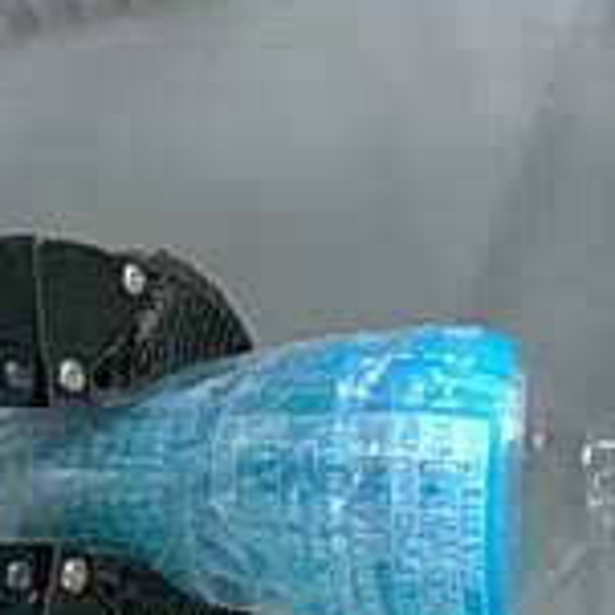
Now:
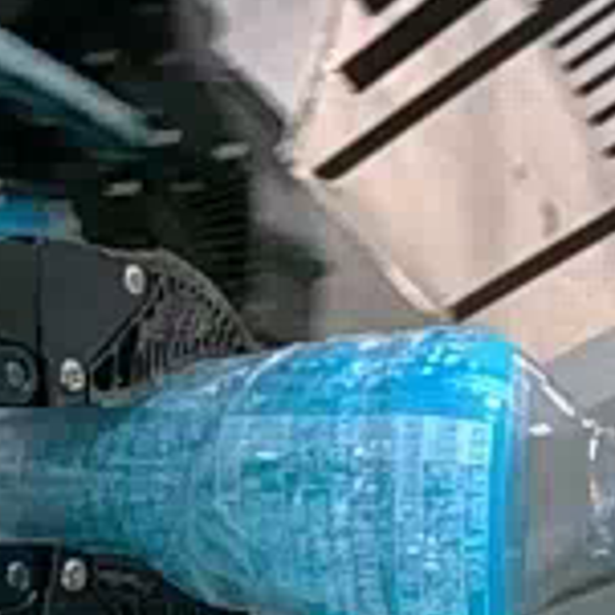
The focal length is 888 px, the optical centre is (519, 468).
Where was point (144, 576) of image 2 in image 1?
on the gripper
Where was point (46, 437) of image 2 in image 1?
moved
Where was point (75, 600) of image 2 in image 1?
on the gripper
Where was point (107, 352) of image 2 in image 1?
on the gripper
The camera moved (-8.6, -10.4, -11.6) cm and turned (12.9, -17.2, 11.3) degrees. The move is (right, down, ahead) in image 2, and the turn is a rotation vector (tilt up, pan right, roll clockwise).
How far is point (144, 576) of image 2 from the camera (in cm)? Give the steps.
In image 1: it moves with the camera, so can't triangulate
Depth by eye ≈ 14.9 cm
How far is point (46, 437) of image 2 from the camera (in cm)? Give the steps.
In image 1: it moved, so can't triangulate
Depth by eye ≈ 15.0 cm
